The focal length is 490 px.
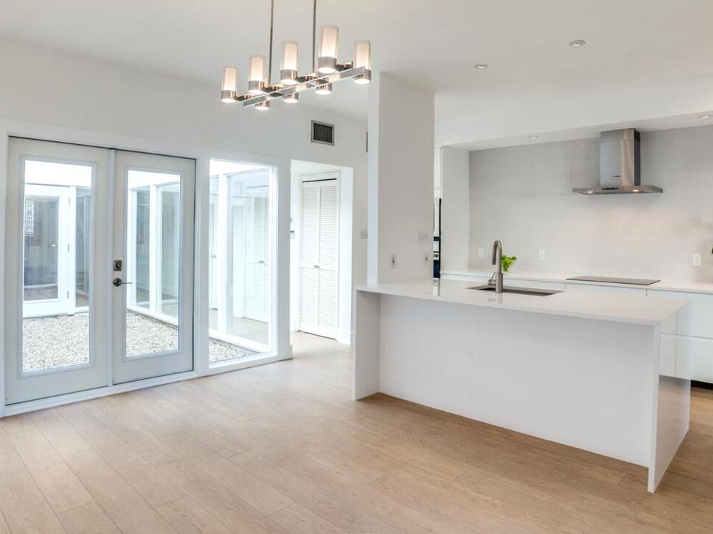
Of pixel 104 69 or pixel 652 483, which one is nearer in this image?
pixel 652 483

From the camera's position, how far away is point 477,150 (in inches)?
240

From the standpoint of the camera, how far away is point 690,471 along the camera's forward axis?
2809mm

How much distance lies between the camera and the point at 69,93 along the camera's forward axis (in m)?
3.93

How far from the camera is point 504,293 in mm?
3640

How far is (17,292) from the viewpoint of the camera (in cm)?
387

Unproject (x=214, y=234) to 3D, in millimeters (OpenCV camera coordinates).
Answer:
(-1567, -388, 5675)

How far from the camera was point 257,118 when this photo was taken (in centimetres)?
498

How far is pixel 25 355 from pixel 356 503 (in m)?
2.94

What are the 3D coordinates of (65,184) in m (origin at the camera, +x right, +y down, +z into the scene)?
(-2.30, -0.67, 4.10)

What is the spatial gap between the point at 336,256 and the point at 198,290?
6.35 feet

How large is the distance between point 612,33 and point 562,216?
8.62 ft

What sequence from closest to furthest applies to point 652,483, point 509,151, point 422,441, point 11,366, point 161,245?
point 652,483, point 422,441, point 11,366, point 161,245, point 509,151

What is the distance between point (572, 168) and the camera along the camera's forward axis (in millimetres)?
5360

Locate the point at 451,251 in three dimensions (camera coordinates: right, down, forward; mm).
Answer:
(1189, -210, 6040)

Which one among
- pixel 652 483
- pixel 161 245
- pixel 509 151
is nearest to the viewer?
pixel 652 483

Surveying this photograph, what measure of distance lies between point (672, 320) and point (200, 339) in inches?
153

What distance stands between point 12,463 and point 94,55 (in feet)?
9.57

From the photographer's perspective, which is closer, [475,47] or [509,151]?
[475,47]

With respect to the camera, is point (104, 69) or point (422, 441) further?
point (104, 69)

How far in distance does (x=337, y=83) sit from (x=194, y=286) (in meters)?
2.33

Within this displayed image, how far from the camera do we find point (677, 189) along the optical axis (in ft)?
15.3

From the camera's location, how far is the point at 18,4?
3.09 m
